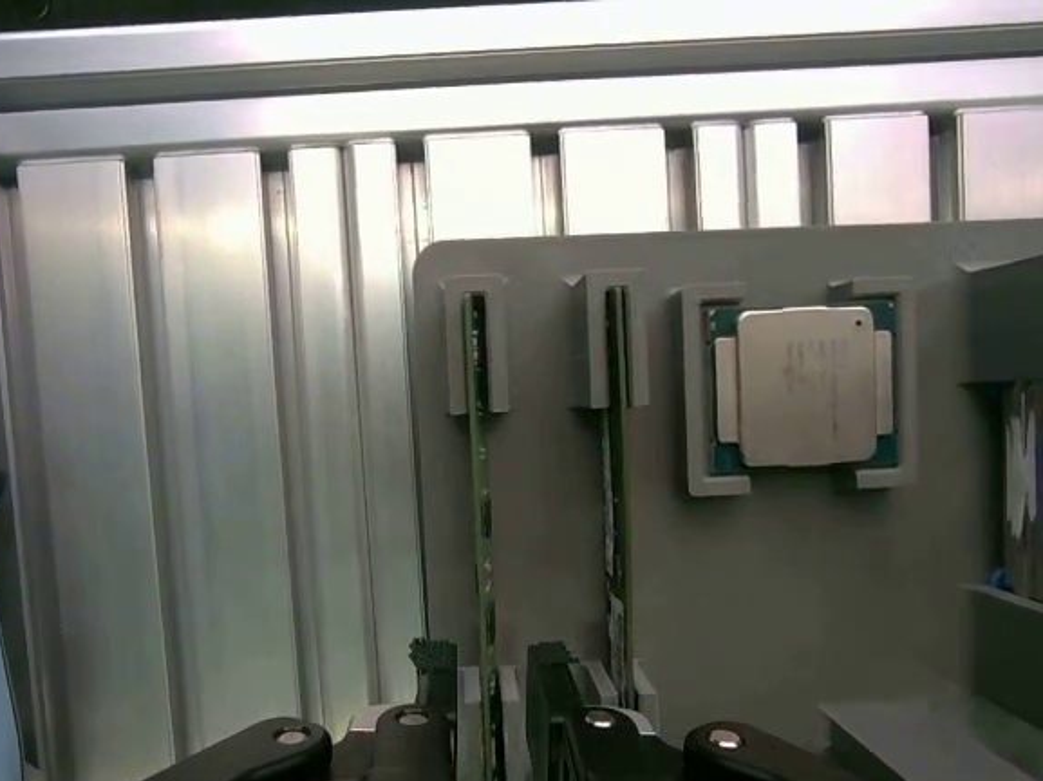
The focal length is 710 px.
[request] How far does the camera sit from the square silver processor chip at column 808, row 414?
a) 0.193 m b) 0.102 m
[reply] a) 0.193 m
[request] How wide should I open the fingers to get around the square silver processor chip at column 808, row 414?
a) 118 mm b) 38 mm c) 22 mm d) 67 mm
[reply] b) 38 mm
